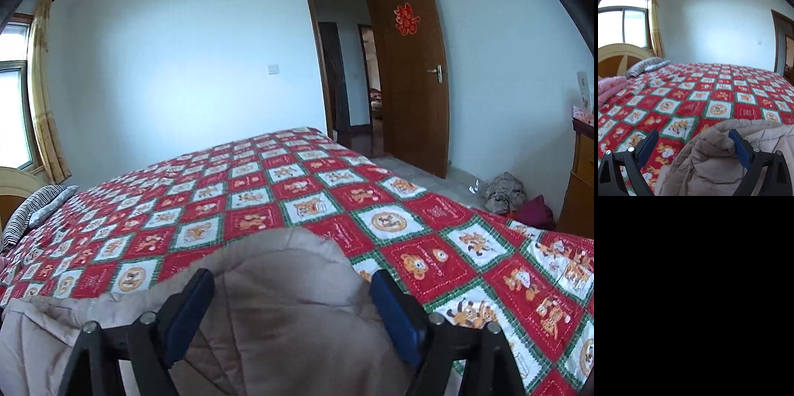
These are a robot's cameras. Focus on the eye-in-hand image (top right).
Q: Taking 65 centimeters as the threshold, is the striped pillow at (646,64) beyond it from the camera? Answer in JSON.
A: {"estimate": true}
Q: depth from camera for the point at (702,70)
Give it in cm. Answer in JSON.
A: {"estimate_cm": 75.8}
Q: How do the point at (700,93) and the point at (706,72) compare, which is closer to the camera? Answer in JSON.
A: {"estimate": "point at (700,93)"}
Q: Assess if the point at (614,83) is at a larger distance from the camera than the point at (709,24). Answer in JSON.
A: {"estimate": false}
